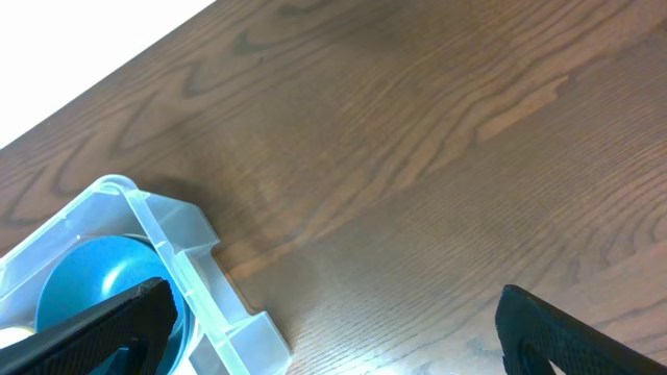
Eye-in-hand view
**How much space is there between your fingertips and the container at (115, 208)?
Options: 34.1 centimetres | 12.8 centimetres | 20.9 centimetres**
34.1 centimetres

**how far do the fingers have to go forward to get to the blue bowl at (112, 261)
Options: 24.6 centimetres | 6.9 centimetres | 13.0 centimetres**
24.6 centimetres

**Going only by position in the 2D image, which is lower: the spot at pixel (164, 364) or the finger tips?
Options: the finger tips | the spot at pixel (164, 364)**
the spot at pixel (164, 364)

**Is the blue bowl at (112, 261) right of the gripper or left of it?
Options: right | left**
left

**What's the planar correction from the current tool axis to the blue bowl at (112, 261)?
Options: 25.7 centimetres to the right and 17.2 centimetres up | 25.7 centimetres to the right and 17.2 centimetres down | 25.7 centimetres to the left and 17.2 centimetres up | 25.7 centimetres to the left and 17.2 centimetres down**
25.7 centimetres to the left and 17.2 centimetres down

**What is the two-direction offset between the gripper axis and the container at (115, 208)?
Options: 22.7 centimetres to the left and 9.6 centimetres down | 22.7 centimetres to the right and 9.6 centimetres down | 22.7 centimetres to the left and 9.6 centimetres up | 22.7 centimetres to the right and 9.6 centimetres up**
22.7 centimetres to the left and 9.6 centimetres down

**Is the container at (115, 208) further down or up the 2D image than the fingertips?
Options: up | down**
up

